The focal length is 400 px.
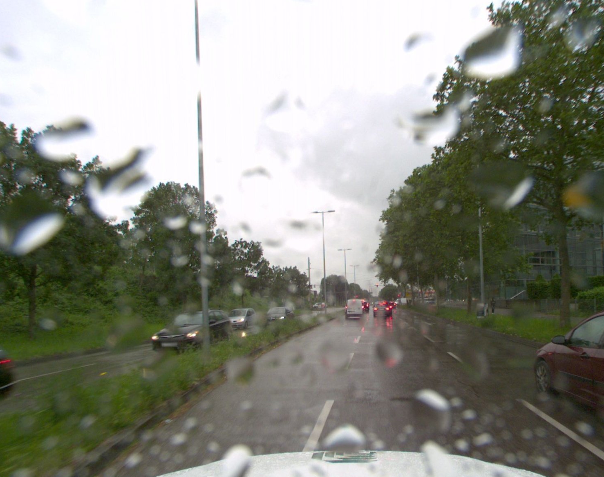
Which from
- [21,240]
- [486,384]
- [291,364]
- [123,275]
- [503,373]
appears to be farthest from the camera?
[123,275]

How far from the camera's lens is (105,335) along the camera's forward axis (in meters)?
22.1

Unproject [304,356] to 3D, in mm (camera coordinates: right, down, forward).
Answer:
(78, 3376, 11163)

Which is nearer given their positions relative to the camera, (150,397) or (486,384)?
(150,397)

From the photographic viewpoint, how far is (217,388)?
721 cm

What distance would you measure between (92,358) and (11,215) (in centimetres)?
727

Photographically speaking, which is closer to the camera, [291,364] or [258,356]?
[291,364]

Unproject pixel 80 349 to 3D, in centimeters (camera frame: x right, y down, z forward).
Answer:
(-897, 455, 1661)

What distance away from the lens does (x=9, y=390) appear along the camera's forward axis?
238 inches

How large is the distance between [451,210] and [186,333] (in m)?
11.5

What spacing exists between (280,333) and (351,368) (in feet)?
23.9

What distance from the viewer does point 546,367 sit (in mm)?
5559

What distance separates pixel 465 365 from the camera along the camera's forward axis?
8.70 metres

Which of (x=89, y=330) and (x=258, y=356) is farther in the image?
(x=89, y=330)

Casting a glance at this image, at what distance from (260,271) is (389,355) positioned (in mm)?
40156

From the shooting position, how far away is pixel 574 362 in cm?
473

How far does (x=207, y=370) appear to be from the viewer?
321 inches

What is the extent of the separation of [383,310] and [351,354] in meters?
29.4

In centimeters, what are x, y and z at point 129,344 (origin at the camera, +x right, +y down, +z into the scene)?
(-820, 509, 1928)

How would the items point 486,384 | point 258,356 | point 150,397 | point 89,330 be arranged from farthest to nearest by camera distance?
point 89,330, point 258,356, point 486,384, point 150,397

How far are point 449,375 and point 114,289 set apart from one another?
114ft

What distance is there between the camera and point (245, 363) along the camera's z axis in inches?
402

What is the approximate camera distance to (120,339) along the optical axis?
19994 mm
